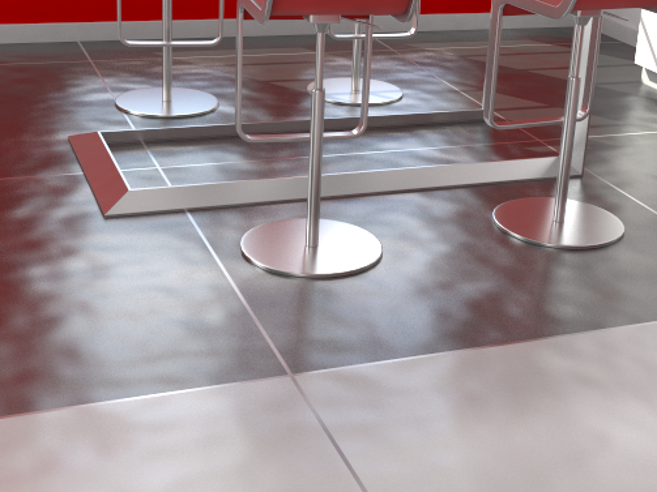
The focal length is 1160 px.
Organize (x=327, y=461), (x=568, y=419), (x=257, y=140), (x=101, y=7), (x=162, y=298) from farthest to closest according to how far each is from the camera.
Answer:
(x=101, y=7) > (x=257, y=140) > (x=162, y=298) > (x=568, y=419) > (x=327, y=461)

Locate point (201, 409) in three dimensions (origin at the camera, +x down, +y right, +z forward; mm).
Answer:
(355, -276, 2586)

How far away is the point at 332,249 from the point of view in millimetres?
3393

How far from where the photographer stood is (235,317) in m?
3.00

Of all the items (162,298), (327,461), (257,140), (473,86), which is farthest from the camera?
(473,86)

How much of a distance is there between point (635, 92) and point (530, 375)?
2.84m

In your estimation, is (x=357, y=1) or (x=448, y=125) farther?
(x=448, y=125)

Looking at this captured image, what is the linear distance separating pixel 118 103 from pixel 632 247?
218 centimetres

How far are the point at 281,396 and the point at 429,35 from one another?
12.6 ft

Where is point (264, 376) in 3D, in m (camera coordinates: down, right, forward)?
(0.30, -0.15, 2.73)

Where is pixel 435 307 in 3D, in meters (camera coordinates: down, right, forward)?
(0.16, 0.29, 3.10)

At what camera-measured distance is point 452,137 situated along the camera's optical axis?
4485 mm

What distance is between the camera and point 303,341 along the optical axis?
9.49 feet

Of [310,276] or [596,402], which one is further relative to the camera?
[310,276]

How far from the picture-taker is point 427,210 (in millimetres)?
3748

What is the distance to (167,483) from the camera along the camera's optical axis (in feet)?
7.64

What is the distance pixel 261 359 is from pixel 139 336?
1.05ft

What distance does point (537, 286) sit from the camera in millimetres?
3244

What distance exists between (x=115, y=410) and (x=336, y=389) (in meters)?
0.49

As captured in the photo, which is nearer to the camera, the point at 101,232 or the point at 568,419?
the point at 568,419

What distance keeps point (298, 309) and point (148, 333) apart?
0.40 metres

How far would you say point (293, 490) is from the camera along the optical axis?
7.62 feet

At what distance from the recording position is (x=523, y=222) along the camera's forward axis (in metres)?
3.66
